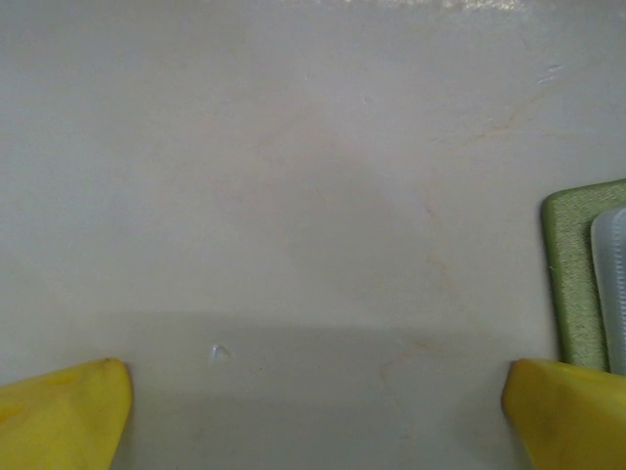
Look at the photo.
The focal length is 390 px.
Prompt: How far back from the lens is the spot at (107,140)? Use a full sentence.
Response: In camera coordinates, the spot at (107,140) has a depth of 9.1 centimeters.

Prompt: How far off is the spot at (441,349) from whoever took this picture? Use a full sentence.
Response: Measured from the camera, the spot at (441,349) is 9.1 centimeters away.

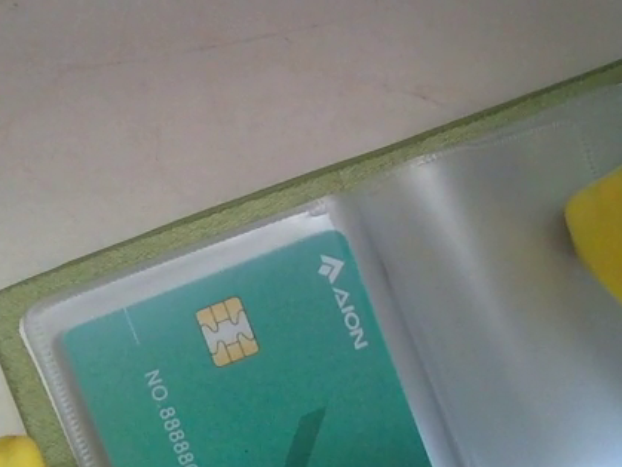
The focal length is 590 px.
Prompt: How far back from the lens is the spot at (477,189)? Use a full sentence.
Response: In camera coordinates, the spot at (477,189) has a depth of 12.3 centimeters.

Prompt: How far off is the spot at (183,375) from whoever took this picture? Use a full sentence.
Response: Measured from the camera, the spot at (183,375) is 10.8 centimeters away.

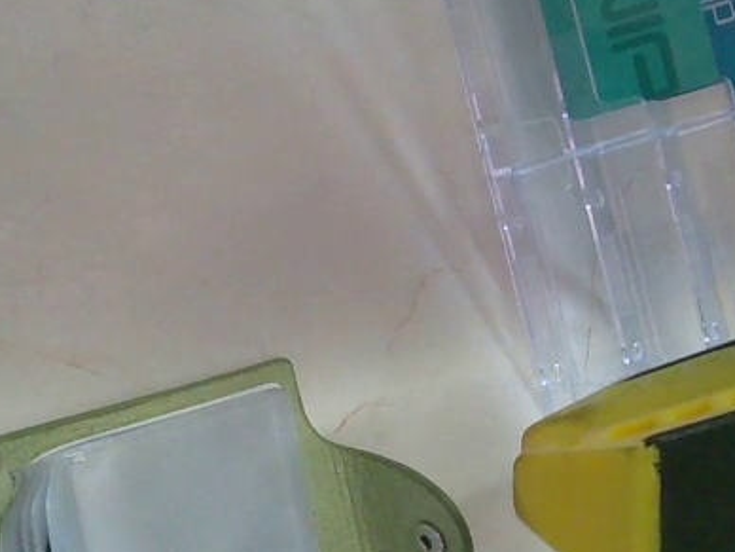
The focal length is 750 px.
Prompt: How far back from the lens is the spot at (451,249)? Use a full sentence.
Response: In camera coordinates, the spot at (451,249) has a depth of 26.1 centimeters.

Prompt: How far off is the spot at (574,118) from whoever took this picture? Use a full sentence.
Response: Measured from the camera, the spot at (574,118) is 29.2 centimeters away.

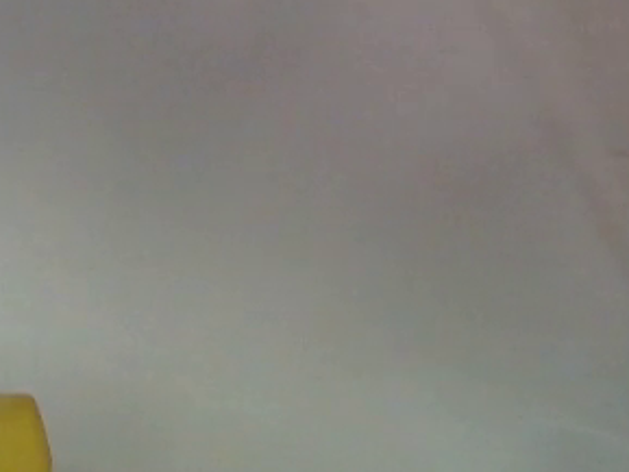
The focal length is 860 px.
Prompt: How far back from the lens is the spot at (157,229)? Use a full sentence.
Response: In camera coordinates, the spot at (157,229) has a depth of 13.3 centimeters.

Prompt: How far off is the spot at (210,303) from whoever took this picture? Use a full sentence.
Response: Measured from the camera, the spot at (210,303) is 13.2 centimeters away.

